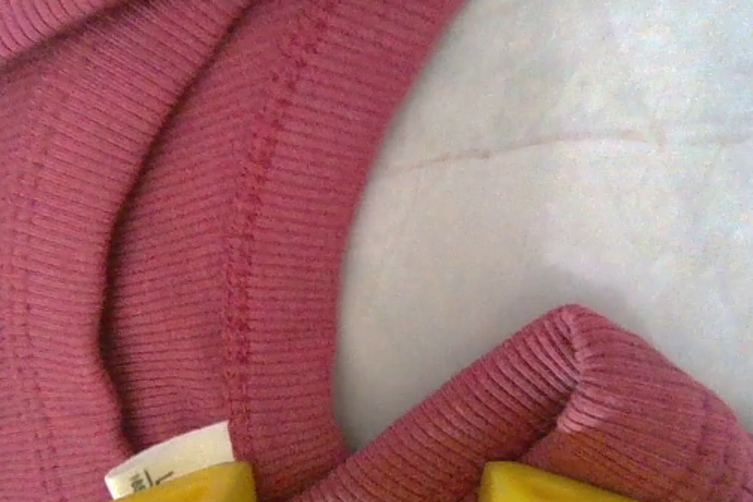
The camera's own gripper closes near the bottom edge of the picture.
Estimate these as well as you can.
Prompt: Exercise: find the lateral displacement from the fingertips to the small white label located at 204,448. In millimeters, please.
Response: 26 millimeters to the left

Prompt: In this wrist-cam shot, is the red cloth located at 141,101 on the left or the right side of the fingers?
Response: left

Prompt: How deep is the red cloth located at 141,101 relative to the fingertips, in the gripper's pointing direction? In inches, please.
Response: about 1 inch

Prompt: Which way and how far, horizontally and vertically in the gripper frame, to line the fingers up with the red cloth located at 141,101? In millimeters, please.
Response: 34 millimeters to the left, 57 millimeters up

